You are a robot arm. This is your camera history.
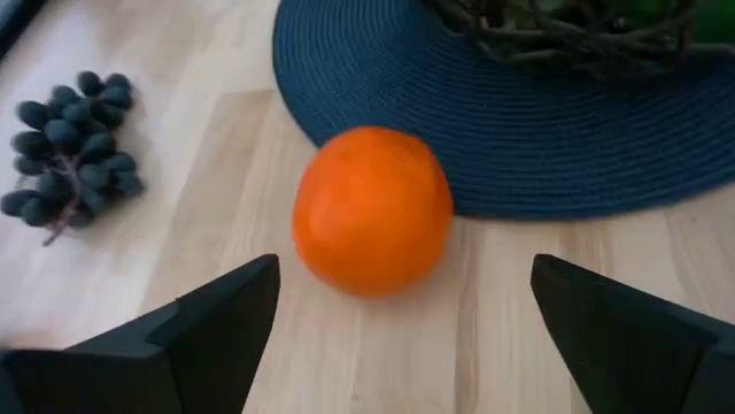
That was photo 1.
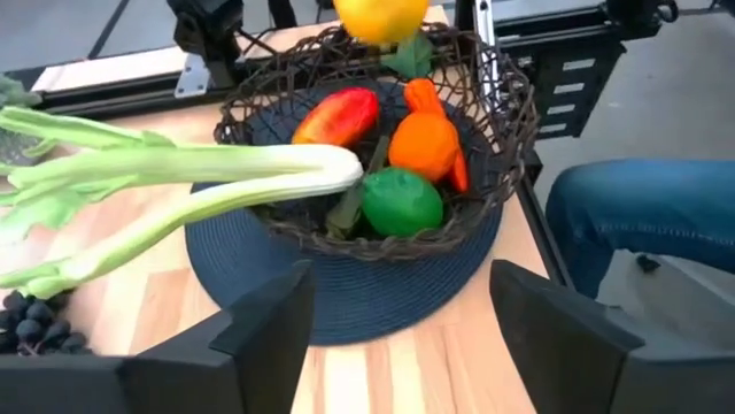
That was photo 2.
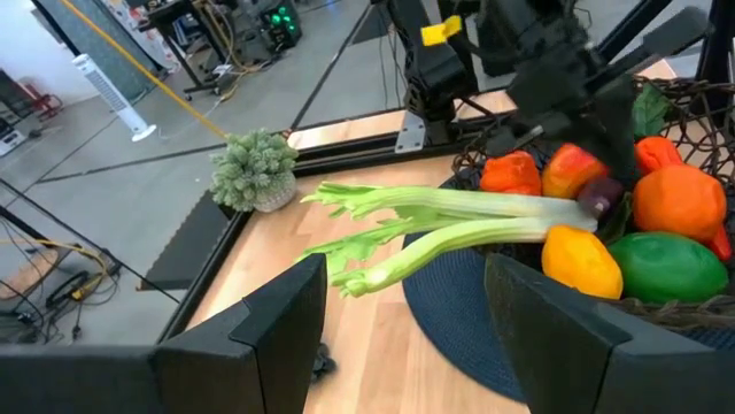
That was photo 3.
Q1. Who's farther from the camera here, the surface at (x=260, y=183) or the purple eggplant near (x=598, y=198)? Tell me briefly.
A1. The surface at (x=260, y=183), it's more distant.

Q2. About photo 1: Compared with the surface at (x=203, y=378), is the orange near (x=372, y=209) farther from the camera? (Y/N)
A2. Y.

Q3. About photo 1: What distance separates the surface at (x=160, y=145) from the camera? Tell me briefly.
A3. Estimated at 28.6cm.

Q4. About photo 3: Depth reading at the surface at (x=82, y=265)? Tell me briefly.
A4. Around 248.6cm.

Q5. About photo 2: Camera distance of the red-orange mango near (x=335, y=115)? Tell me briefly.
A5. Depth: 41.4cm.

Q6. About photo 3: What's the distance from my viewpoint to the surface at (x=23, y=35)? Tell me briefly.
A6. Maybe 489.1cm.

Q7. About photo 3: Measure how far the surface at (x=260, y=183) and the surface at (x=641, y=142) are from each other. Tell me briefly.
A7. The distance is about 52.8cm.

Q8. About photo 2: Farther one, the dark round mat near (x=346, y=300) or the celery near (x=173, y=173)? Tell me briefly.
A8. That would be the dark round mat.

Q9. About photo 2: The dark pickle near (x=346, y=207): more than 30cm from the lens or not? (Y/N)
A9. Y.

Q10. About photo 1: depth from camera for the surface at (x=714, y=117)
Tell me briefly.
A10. About 19.0cm from the camera.

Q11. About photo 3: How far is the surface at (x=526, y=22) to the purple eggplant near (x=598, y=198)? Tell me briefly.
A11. I'd say 18.7cm.

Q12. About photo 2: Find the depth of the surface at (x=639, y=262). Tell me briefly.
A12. The surface at (x=639, y=262) sits about 111.3cm away.

